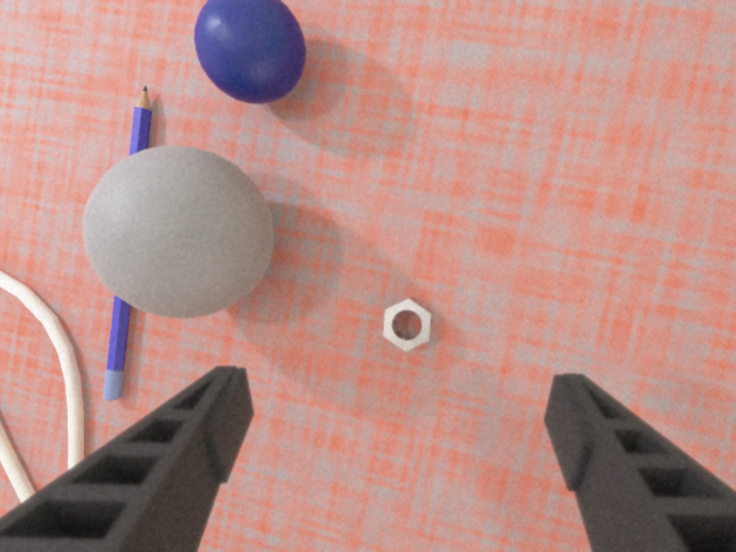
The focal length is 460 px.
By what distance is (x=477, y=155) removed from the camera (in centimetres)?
19.0

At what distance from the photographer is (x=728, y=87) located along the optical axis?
16.7cm

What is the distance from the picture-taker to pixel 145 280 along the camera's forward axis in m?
0.16

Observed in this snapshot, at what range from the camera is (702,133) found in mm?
169

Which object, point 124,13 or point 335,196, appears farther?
point 124,13

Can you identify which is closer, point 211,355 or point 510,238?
point 510,238

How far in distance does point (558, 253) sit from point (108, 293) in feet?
0.70

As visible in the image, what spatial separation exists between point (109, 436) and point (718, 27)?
0.32m

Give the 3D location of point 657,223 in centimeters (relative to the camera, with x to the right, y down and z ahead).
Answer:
(11.6, -2.1, 17.4)

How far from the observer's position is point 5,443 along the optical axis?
0.25 meters

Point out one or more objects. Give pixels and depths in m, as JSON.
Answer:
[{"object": "nut", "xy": [401, 337], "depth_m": 0.193}, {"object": "pencil", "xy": [120, 306], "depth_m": 0.225}, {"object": "ball", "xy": [178, 231], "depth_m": 0.154}]

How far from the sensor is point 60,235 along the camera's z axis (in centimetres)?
24.0

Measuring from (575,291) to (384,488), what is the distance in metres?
0.12

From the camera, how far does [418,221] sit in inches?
7.76

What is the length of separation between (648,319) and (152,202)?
18.8 centimetres

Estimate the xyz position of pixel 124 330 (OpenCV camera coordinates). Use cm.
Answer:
(-11.5, 2.6, 22.8)

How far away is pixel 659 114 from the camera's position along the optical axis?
173 mm
